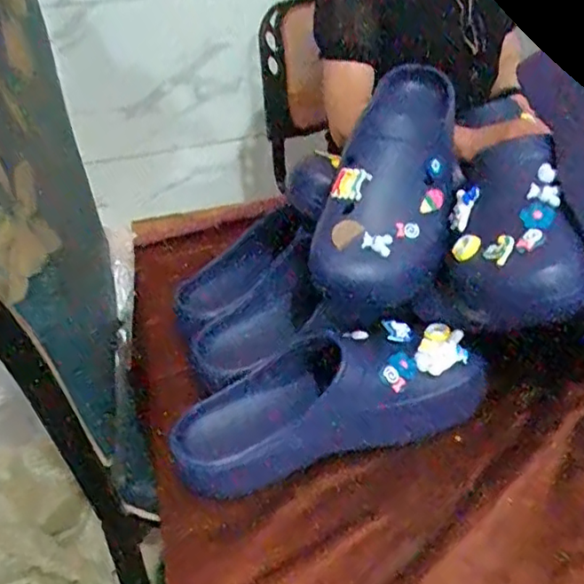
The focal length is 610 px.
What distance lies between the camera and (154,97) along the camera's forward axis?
1.810 metres

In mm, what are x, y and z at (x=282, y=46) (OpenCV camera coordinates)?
(-20, -519, 1290)

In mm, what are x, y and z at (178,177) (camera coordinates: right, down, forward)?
(-388, -394, 2092)

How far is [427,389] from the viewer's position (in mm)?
519

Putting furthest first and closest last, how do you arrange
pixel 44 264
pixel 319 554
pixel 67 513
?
pixel 67 513 → pixel 319 554 → pixel 44 264

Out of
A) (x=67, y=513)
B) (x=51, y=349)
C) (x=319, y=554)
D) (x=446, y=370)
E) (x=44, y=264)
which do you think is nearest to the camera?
(x=446, y=370)

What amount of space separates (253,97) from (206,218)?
132.0cm

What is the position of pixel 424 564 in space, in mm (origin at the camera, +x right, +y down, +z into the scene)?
(96, 197, 440)

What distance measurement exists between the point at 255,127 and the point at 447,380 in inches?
60.08

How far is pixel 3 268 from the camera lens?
552mm

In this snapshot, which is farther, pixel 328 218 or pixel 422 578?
pixel 328 218

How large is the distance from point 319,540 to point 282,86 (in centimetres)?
93.7

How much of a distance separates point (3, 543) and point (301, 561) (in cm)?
46.5

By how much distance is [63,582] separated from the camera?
870 millimetres

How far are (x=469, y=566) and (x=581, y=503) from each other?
0.359ft

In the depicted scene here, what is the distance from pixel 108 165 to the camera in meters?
1.857

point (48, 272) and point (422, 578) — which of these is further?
point (48, 272)

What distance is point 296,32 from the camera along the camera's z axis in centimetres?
129.3

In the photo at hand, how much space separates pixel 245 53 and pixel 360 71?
1085mm

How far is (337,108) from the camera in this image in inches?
41.75

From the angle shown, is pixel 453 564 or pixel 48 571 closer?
pixel 453 564

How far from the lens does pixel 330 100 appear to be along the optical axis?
3.457 ft

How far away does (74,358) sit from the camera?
0.763m
